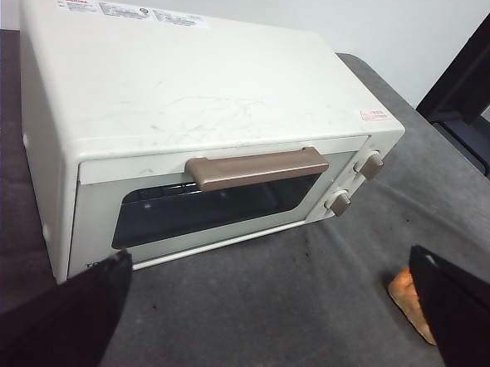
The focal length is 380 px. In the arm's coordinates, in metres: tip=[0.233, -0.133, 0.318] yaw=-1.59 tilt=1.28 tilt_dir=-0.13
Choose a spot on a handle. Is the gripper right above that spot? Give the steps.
Handle: at (220, 173)
Going straight down, the gripper lands: below the image
Gap right in the image ≈ -0.011 m
Gap up in the image ≈ 0.145 m
Image right, in the arm's axes = (cos(yaw), sin(yaw)) = (cos(-1.59), sin(-1.59)) = (-0.019, -1.000)
Image up, in the arm's axes = (-sin(yaw), cos(yaw)) = (1.000, -0.019)
Move = gap right · image right + gap up · image up = -0.011 · (-0.019, -1.000) + 0.145 · (1.000, -0.019) = (0.145, 0.008) m
Goal = tip + move = (0.233, -0.133) + (0.145, 0.008) = (0.378, -0.125) m
Length of the move = √(0.145² + 0.008²) = 0.145 m
Lined up (within 0.02 m)? 0.145 ≥ 0.02, so no
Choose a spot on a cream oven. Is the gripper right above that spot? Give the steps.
Cream oven: at (185, 134)
Going straight down, the gripper lands: below the image
Gap right in the image ≈ -0.044 m
Gap up in the image ≈ 0.161 m
Image right, in the arm's axes = (cos(yaw), sin(yaw)) = (cos(-1.59), sin(-1.59)) = (-0.019, -1.000)
Image up, in the arm's axes = (-sin(yaw), cos(yaw)) = (1.000, -0.019)
Move = gap right · image right + gap up · image up = -0.044 · (-0.019, -1.000) + 0.161 · (1.000, -0.019) = (0.162, 0.041) m
Goal = tip + move = (0.233, -0.133) + (0.162, 0.041) = (0.395, -0.092) m
Length of the move = √(0.162² + 0.041²) = 0.167 m
Lined up (within 0.02 m)? 0.167 ≥ 0.02, so no
